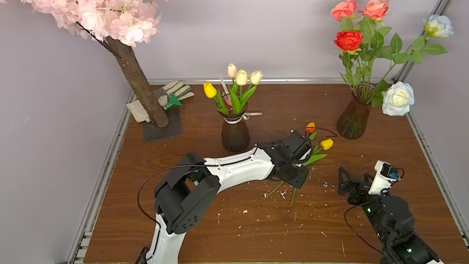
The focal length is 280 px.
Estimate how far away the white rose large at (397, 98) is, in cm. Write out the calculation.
Edges: (397, 81), (397, 116)
Physical size ≈ 8.9 cm
Size in pixels = 116 - 81 = 35 px
Depth = focal length * physical size / size in pixels = 280 * 8.9 / 35 = 71.2 cm
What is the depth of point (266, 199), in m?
0.897
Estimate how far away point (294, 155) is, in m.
0.730
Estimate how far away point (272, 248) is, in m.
0.808
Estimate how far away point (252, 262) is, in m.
0.782
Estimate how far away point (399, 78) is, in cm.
123.4
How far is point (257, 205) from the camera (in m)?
0.889
